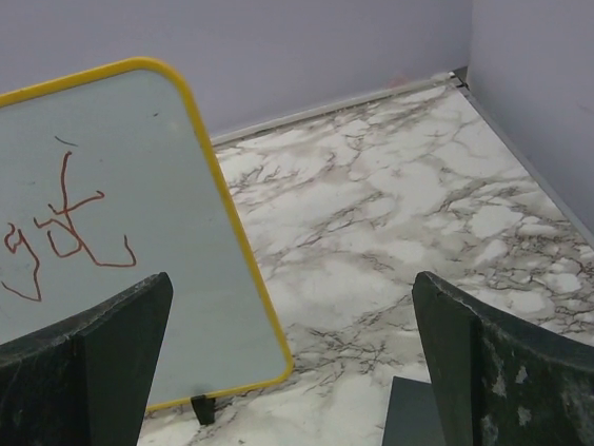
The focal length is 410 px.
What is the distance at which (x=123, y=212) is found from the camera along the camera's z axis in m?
0.252

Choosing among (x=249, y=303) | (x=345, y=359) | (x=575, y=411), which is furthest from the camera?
(x=345, y=359)

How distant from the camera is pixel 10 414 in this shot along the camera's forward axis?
0.070 metres

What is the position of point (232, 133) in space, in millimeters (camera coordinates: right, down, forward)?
(-104, -143, 667)

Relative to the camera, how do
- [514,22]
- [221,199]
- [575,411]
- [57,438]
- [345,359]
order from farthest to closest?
1. [514,22]
2. [345,359]
3. [221,199]
4. [57,438]
5. [575,411]

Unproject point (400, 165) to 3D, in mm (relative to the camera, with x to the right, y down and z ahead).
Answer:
(135, -75, 537)

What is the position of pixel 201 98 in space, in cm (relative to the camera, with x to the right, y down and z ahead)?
(-14.3, -18.7, 62.6)

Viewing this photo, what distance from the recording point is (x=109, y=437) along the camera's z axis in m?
0.103

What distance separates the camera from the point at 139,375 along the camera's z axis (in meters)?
0.122

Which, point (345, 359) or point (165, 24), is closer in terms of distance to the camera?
point (345, 359)

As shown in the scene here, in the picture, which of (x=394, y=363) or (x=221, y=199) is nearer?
(x=221, y=199)

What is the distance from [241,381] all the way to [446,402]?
27.0 centimetres

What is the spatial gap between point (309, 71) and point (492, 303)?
422mm

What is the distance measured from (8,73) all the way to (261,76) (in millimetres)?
335

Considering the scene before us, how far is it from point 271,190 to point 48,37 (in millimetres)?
339

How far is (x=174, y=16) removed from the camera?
53.4 cm

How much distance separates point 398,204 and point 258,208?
0.178 m

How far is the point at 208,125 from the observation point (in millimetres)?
663

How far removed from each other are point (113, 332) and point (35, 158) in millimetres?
177

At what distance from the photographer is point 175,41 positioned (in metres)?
0.558

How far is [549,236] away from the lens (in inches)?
16.60

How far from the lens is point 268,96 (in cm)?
64.3

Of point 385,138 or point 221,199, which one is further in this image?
point 385,138
